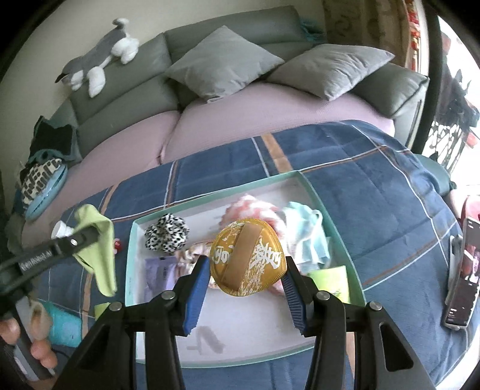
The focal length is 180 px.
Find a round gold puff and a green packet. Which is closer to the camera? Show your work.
Round gold puff: at (247, 261), depth ~ 10.8 cm
Green packet: at (330, 279), depth ~ 16.7 cm
Compare the depths: 10.8 < 16.7
Answer: round gold puff
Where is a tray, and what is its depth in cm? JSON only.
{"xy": [132, 240], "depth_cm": 26.1}
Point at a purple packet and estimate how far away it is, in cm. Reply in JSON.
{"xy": [159, 269], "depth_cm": 22.7}
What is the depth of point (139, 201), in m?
0.356
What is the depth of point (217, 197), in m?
0.282
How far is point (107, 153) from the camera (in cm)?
62.8
